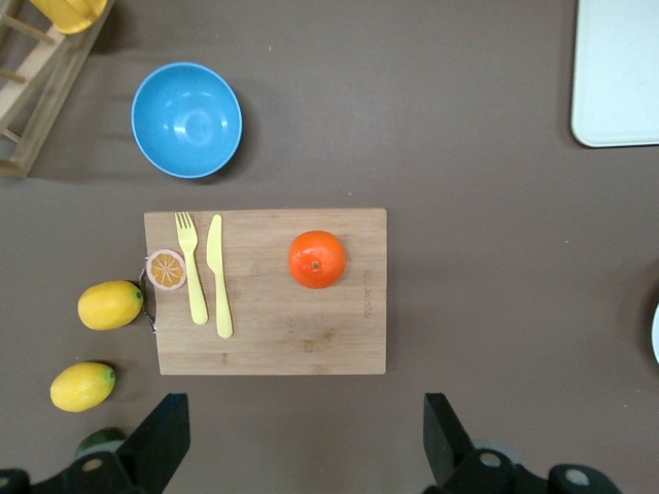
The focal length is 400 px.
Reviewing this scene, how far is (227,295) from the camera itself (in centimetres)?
56.0

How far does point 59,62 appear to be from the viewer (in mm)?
499

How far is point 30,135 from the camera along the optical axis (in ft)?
1.71

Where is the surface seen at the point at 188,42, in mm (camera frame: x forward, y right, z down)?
(517, -188, -273)

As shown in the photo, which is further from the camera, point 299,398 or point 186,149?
point 299,398

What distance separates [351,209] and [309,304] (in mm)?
144

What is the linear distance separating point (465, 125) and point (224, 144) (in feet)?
1.04

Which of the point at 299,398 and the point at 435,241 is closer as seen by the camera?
the point at 435,241

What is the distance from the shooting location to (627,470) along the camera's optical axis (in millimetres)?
610

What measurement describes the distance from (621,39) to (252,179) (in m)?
0.51

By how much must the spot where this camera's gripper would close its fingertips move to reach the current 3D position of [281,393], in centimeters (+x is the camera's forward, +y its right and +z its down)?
(43.4, -6.7, 15.2)

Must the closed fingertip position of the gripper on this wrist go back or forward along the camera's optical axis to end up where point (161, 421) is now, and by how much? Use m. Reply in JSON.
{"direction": "back", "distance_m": 0.038}

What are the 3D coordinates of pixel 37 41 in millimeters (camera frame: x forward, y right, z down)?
(525, -391, -278)

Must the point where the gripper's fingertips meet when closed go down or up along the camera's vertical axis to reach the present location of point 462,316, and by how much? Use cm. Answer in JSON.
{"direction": "down", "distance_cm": 3.1}

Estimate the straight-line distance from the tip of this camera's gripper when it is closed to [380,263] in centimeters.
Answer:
39.4

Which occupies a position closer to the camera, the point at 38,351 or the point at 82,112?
the point at 82,112

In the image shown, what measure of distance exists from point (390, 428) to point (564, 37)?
23.28 inches

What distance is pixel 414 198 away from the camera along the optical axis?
0.55m

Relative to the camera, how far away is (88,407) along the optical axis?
56.2 cm

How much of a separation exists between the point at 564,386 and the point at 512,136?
0.38m

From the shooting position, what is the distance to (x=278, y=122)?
532 millimetres

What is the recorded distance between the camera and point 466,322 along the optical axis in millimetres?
574

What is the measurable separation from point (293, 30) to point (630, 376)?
68.2 centimetres

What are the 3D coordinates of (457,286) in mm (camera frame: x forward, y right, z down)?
(565, 177, 50)

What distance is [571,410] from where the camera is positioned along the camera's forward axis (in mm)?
595
